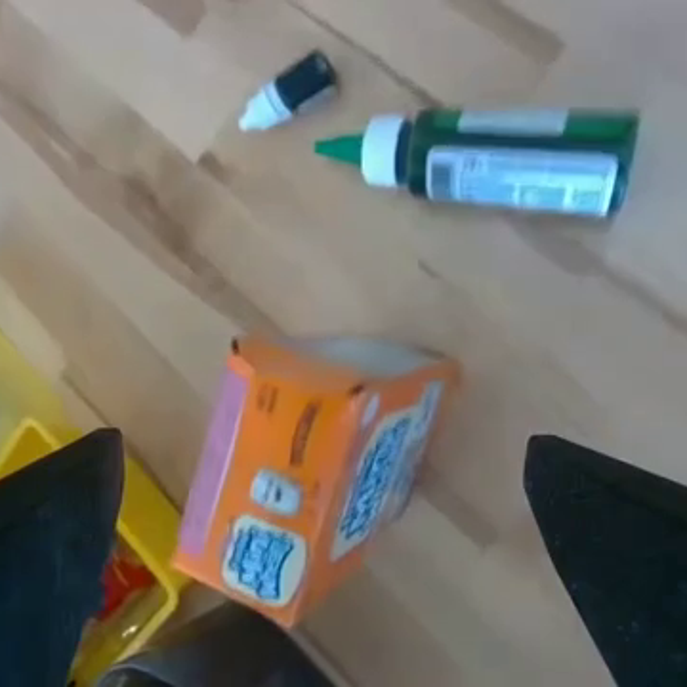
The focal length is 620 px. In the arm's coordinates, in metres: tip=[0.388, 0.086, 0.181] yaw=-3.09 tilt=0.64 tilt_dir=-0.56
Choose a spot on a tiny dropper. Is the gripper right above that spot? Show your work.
Tiny dropper: at (289, 90)
Where the gripper would land: (508, 396)
Offset right in the image ~ -0.085 m
Offset up in the image ~ 0.133 m
Image right, in the arm's axes = (cos(yaw), sin(yaw)) = (cos(-3.09), sin(-3.09)) = (-0.999, -0.052)
Image up, in the arm's axes = (-sin(yaw), cos(yaw)) = (0.052, -0.999)
Move = offset right * image right + offset up * image up = -0.085 * (-0.999, -0.052) + 0.133 * (0.052, -0.999) = (0.092, -0.128) m
New position = tip + move = (0.388, 0.086) + (0.092, -0.128) = (0.480, -0.042) m
Length of the move = sqrt(0.092**2 + (-0.128)**2) = 0.158 m
Lined up (within 0.02 m)? 0.158 >= 0.02, so no
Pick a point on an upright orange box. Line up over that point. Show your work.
Upright orange box: at (312, 476)
Where the gripper would land: (508, 396)
Offset right in the image ~ -0.026 m
Offset up in the image ~ -0.014 m
Image right, in the arm's axes = (cos(yaw), sin(yaw)) = (cos(-3.09), sin(-3.09)) = (-0.999, -0.052)
Image up, in the arm's axes = (-sin(yaw), cos(yaw)) = (0.052, -0.999)
Move = offset right * image right + offset up * image up = -0.026 * (-0.999, -0.052) + (-0.014) * (0.052, -0.999) = (0.025, 0.015) m
New position = tip + move = (0.388, 0.086) + (0.025, 0.015) = (0.413, 0.101) m
Length of the move = sqrt(0.025**2 + 0.015**2) = 0.029 m
Lined up before the move (within 0.02 m)? 0.029 >= 0.02, so no
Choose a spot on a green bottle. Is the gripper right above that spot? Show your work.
Green bottle: at (506, 157)
Where the gripper would land: (508, 396)
Offset right in the image ~ 0.006 m
Offset up in the image ~ 0.087 m
Image right, in the arm's axes = (cos(yaw), sin(yaw)) = (cos(-3.09), sin(-3.09)) = (-0.999, -0.052)
Image up, in the arm's axes = (-sin(yaw), cos(yaw)) = (0.052, -0.999)
Move = offset right * image right + offset up * image up = 0.006 * (-0.999, -0.052) + 0.087 * (0.052, -0.999) = (-0.001, -0.087) m
New position = tip + move = (0.388, 0.086) + (-0.001, -0.087) = (0.387, -0.001) m
Length of the move = sqrt((-0.001)**2 + (-0.087)**2) = 0.087 m
Lined up (within 0.02 m)? 0.087 >= 0.02, so no
